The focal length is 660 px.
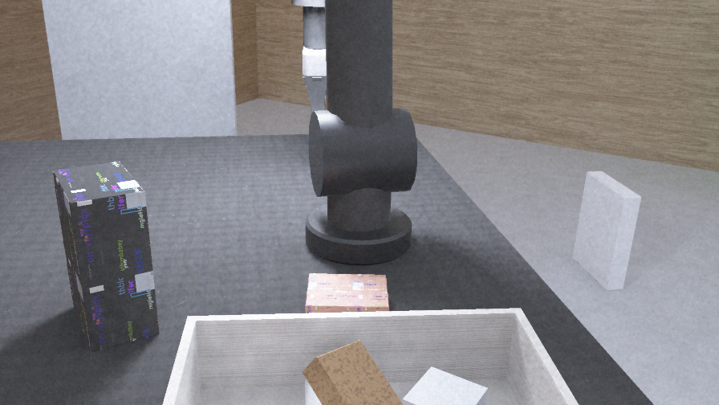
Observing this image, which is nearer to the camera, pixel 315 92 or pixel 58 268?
pixel 58 268

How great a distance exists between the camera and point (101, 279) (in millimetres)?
629

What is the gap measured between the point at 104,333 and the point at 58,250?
10.04 inches

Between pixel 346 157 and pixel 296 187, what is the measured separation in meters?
0.31

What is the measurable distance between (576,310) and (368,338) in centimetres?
159.6

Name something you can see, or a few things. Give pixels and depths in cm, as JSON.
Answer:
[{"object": "box", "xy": [347, 293], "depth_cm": 71.6}]

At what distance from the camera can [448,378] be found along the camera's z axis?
541 mm

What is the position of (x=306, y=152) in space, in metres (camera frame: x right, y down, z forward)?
(-0.102, -0.096, 1.263)

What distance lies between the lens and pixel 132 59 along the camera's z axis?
148.6 centimetres

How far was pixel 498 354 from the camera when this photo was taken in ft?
2.01

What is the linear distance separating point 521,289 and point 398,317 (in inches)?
10.12

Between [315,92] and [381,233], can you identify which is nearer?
[381,233]

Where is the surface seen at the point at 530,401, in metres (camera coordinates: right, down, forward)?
(0.145, 0.169, 0.561)

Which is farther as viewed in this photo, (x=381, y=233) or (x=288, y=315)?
(x=381, y=233)

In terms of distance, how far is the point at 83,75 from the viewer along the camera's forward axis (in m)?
1.48

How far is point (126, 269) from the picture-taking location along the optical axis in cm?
63.9

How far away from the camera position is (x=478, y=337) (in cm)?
60.4

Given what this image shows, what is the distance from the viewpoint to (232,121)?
157.8 cm
